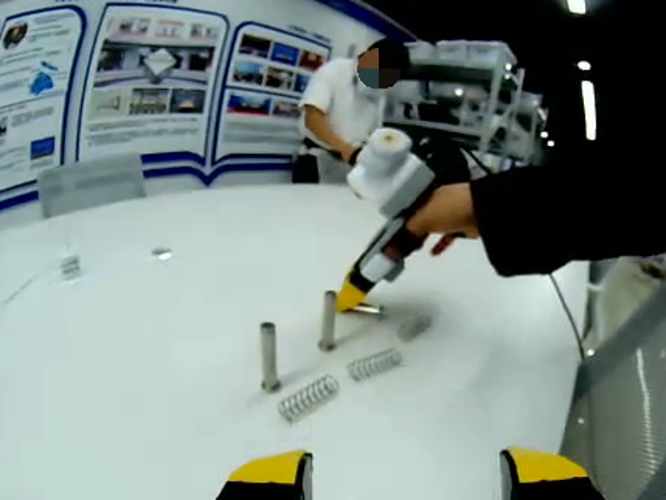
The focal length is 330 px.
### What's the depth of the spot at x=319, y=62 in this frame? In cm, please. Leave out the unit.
250.3

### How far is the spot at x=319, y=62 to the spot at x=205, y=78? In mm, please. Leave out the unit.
1015

